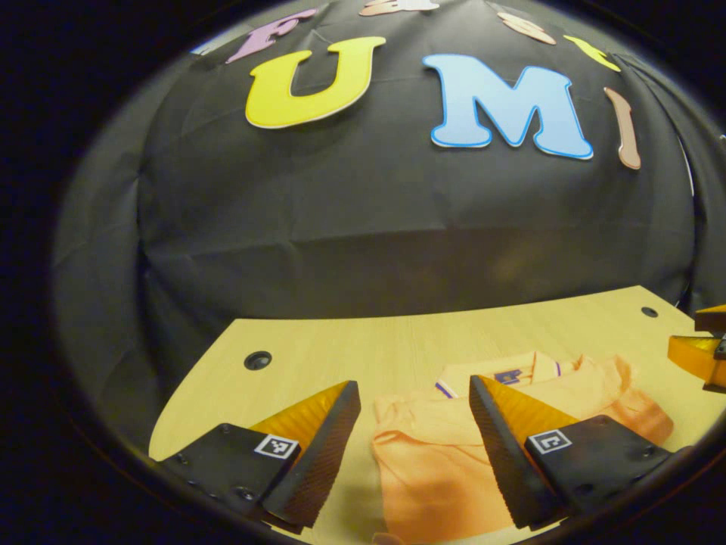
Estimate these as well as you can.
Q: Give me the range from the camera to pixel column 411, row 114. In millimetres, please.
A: 374 mm
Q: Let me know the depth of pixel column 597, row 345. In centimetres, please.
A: 26 cm
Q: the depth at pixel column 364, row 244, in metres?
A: 0.47 m
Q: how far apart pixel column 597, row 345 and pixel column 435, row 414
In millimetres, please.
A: 330 mm
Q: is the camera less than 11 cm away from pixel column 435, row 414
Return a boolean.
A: False
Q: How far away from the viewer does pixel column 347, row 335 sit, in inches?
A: 18 in
